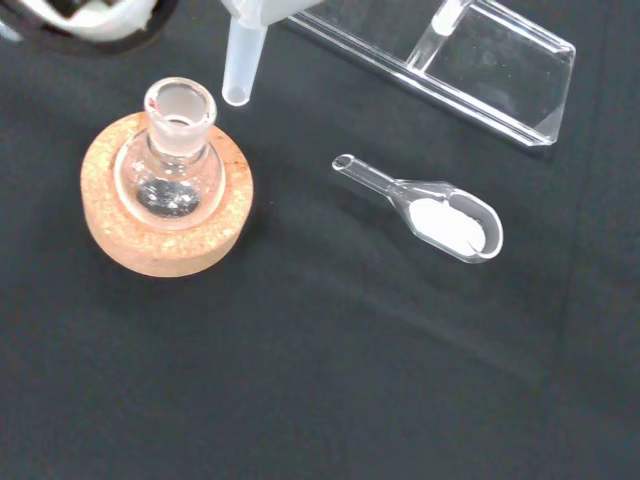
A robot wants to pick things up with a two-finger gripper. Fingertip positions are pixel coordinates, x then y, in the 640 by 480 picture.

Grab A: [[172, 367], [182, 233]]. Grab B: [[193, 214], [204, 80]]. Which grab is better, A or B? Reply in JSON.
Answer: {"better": "B", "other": "finger_hits_object"}

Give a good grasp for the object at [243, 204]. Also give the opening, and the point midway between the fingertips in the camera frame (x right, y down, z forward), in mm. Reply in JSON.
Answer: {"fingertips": [[85, 124], [257, 135]], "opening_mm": 72, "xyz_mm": [-64, -48, 265]}

